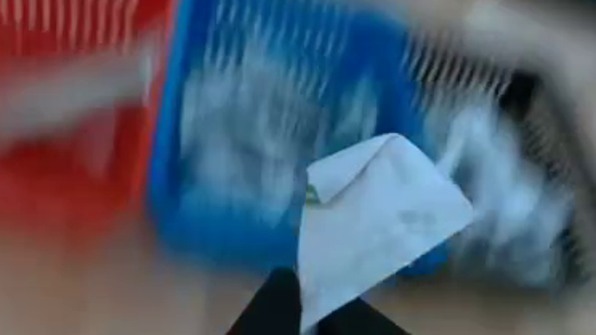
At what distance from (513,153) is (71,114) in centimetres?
24.1

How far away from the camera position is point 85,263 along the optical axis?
199mm

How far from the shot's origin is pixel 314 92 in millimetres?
267

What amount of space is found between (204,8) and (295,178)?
10.4cm

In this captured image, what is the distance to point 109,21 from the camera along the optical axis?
0.876 ft

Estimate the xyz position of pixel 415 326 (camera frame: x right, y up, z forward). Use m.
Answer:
(0.054, -0.074, 0.243)

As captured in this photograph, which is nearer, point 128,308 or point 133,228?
point 128,308

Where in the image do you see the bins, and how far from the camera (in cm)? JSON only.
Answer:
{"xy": [258, 143], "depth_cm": 24.7}

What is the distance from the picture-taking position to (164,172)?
0.173 meters

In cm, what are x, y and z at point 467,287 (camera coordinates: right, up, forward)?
(8.4, -6.0, 26.5)

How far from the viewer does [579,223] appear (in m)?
0.270

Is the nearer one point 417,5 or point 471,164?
point 471,164

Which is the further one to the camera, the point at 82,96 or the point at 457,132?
the point at 457,132

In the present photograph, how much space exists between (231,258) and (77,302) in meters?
0.064

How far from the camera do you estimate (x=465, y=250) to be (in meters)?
0.252

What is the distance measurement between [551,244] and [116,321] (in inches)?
8.18

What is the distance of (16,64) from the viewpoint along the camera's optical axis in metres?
0.243

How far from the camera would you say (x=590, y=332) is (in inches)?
11.16
